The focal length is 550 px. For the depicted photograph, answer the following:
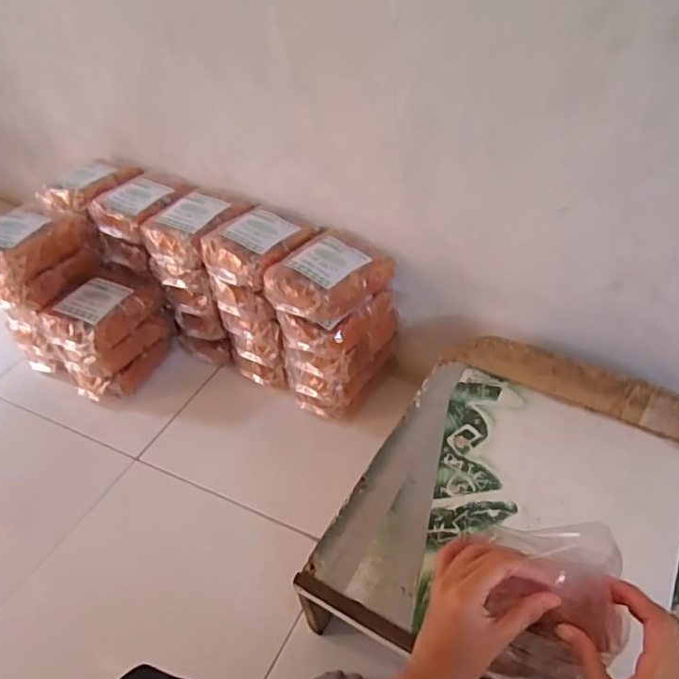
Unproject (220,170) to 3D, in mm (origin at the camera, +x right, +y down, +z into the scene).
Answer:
(-222, -313, 1074)

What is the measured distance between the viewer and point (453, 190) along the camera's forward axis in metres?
0.763

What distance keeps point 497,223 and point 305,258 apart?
11.26 inches

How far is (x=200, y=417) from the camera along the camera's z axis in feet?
3.384

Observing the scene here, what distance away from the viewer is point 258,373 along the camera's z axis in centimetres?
104.9

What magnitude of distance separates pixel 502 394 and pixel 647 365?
193 millimetres

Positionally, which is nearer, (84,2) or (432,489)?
(432,489)

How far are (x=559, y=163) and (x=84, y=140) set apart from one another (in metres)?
1.016

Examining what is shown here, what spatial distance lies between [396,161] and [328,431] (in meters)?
0.486

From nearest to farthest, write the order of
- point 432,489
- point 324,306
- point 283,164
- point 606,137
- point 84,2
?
point 606,137, point 432,489, point 324,306, point 283,164, point 84,2

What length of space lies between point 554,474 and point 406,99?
1.675 feet

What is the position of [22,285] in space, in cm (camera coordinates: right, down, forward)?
(-53.7, -8.8, 96.2)

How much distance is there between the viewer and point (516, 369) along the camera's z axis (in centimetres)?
75.8

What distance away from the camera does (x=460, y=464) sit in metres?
0.698

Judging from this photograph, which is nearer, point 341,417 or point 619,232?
point 619,232

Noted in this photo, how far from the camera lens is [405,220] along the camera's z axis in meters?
0.835

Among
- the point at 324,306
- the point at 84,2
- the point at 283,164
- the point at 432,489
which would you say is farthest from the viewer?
the point at 84,2

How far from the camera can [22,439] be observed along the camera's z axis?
0.991m

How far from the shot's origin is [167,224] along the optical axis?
97.0 cm

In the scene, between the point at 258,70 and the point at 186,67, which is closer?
the point at 258,70

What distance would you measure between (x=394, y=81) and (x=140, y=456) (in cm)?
72.5

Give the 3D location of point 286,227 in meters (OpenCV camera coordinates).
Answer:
(-0.086, -0.181, 0.925)

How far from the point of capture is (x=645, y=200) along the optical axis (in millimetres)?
614
